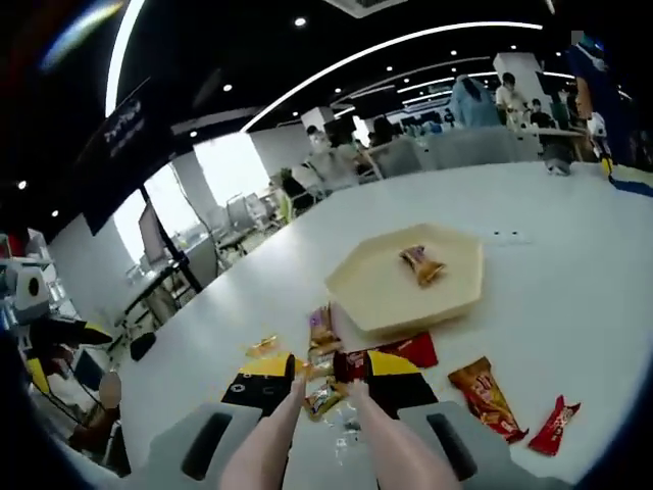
Operator: How much depth separates the spot at pixel <266, 242> from the spot at pixel <416, 110>, in inches?
Robot: 175.1 inches.
Operator: Measure the spot at pixel <416, 110> to the spot at pixel <327, 179>, straight line. Report lengths in inches.
Robot: 212.5 inches.
Operator: How far away from the viewer does the spot at pixel <327, 179> sit, in inches?
Robot: 84.8 inches.
